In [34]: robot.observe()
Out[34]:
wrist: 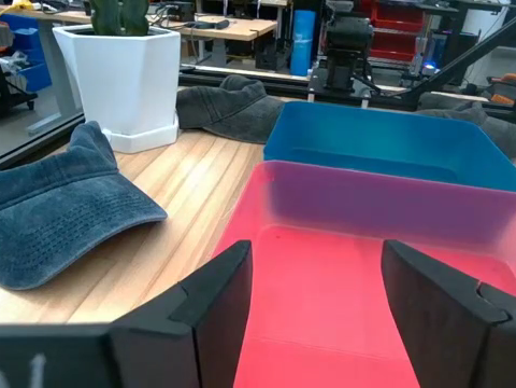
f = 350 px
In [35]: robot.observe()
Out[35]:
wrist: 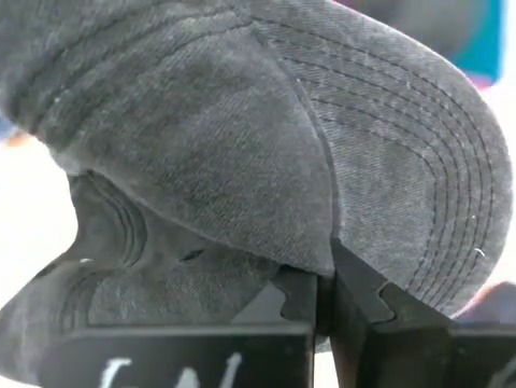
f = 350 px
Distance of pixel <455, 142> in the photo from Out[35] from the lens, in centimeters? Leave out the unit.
11
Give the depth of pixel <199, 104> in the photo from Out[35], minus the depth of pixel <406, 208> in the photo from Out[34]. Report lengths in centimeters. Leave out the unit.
-23
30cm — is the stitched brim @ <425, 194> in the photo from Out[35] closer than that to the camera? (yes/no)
yes
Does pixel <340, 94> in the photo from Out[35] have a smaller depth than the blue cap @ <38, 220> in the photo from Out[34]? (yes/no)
yes
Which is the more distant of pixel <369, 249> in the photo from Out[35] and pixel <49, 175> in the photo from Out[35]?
pixel <49, 175> in the photo from Out[35]
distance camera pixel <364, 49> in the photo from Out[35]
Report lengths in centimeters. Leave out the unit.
10
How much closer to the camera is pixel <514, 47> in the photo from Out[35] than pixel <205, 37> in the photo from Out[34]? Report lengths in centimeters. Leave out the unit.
162
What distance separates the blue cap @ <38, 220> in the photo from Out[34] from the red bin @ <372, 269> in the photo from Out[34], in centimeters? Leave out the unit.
28
